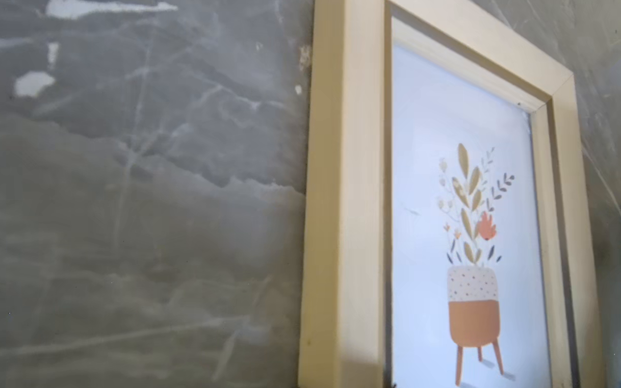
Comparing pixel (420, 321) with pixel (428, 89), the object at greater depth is pixel (428, 89).
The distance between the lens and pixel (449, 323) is 11.8 cm.
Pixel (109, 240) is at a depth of 8.2 cm.
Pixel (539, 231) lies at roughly 15.3 cm from the camera.
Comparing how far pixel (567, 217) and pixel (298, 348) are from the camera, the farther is pixel (567, 217).
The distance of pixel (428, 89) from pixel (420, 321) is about 8.4 cm.
